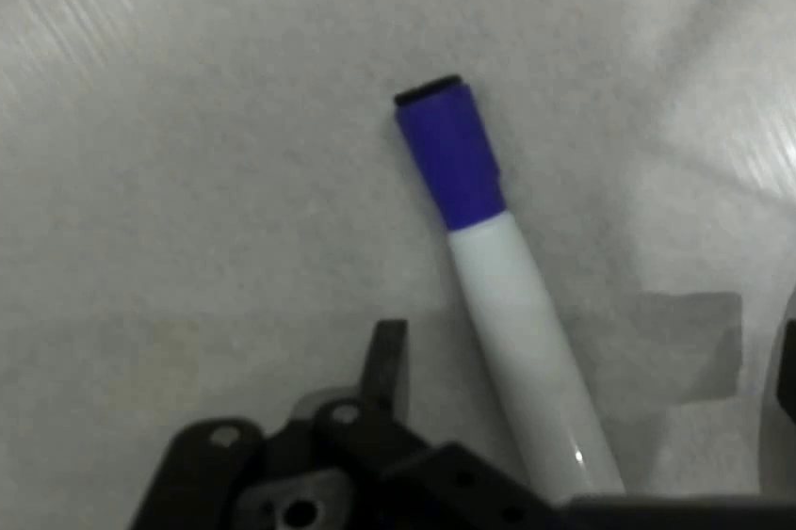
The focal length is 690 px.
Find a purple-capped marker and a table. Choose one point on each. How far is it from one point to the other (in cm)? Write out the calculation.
Purple-capped marker: at (526, 332), depth ~ 15.7 cm
Table: at (136, 224), depth ~ 17.0 cm
Difference in the image plane ~ 9.8 cm
Depth difference = 17.0 - 15.7 = 1.3 cm
Straight-line distance = sqrt(difference in the image plane**2 + depth difference**2) = sqrt(9.8**2 + 1.3**2) = 9.9 cm
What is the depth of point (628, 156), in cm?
16.6
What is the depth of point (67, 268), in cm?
17.2
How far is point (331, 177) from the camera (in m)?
0.17
